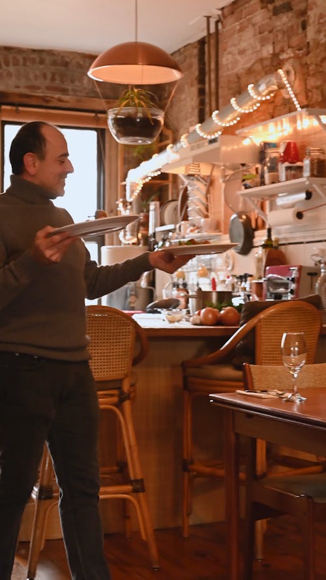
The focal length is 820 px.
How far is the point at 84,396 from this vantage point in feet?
8.18

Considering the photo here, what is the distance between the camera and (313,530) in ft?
7.89

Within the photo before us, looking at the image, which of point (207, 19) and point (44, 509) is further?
point (207, 19)

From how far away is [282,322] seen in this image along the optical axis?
3.71 meters

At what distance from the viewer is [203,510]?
13.5ft

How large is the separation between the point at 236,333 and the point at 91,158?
6059 millimetres

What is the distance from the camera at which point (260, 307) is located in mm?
3717

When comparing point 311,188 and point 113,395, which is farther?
point 311,188

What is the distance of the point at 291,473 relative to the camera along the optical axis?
11.1ft

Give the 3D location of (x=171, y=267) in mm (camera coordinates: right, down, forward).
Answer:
(27, -74, 2748)

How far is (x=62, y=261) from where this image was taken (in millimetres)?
2480

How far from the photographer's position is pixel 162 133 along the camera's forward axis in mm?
9195

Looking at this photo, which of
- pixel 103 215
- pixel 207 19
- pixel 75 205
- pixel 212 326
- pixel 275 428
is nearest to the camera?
pixel 275 428

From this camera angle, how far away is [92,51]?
892 cm

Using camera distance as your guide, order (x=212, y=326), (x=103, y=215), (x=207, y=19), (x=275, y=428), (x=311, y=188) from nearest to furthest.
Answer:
(x=275, y=428)
(x=103, y=215)
(x=212, y=326)
(x=311, y=188)
(x=207, y=19)

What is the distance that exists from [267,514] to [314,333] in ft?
4.25

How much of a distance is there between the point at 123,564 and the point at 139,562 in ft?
0.25

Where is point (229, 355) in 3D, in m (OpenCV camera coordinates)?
(0.32, 0.31, 3.91)

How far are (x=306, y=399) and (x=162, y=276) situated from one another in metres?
6.13

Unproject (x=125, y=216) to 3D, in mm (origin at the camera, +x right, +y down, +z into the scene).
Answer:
(-105, -205, 2314)

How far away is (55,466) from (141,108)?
116 inches

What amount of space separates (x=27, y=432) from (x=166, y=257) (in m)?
0.76

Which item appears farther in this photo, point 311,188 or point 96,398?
point 311,188
